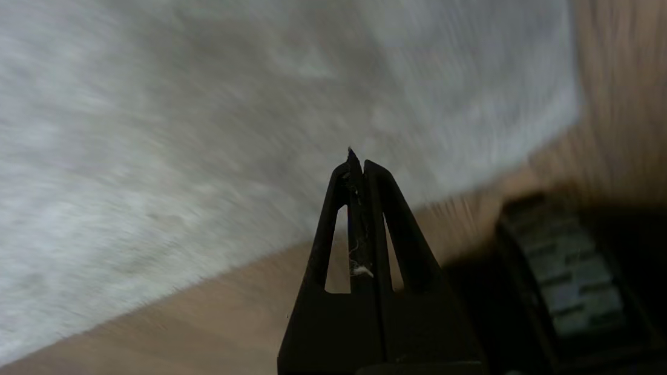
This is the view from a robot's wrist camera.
<question>Can you tell how far the spot at [514, 125] is from the camera? In centimetres, please.</question>
<answer>30.8 centimetres.</answer>
<question>i need the depth for the spot at [223, 273]
In centimetres, please.</question>
<answer>42.6 centimetres.</answer>
<question>Quick one: depth of the spot at [206, 72]? In centimetres, please.</question>
<answer>24.4 centimetres.</answer>
<question>Distance of the spot at [345, 124] from the lens? In centimetres, please.</question>
<answer>28.5 centimetres.</answer>
<question>Where along the depth axis is the spot at [59, 281], counting from the camera? In centimetres, please.</question>
<answer>39.8 centimetres.</answer>
<question>How far is the spot at [345, 112] from where the picture was taken? In centimetres, please.</question>
<answer>27.5 centimetres.</answer>
